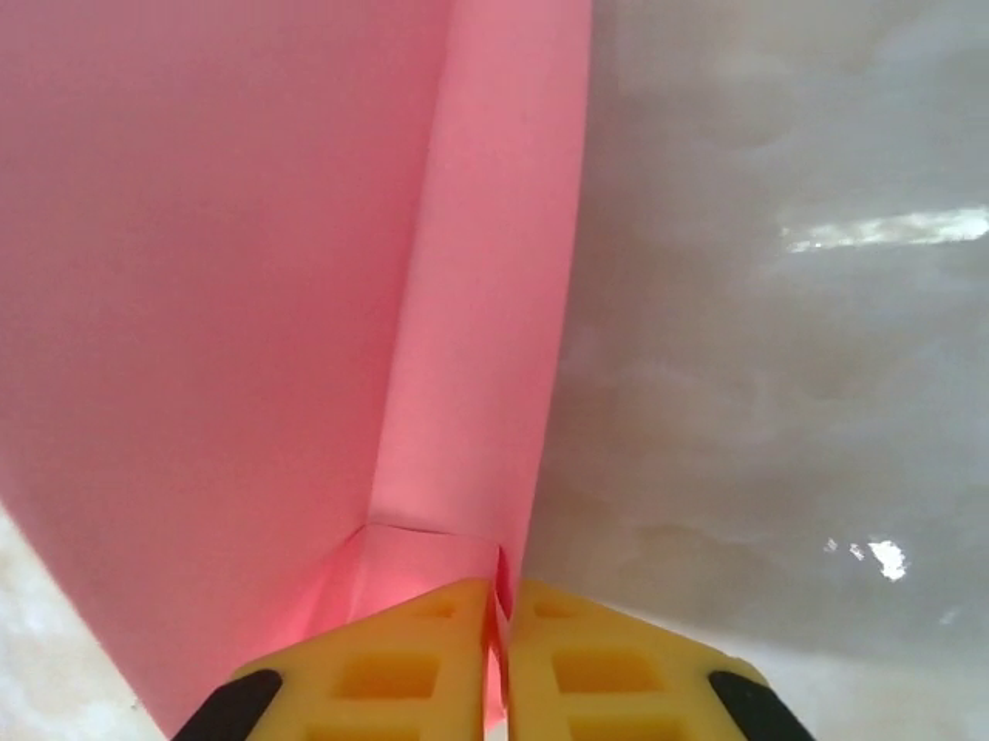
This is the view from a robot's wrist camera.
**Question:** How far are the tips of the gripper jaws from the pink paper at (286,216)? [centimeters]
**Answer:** about 6.9 cm

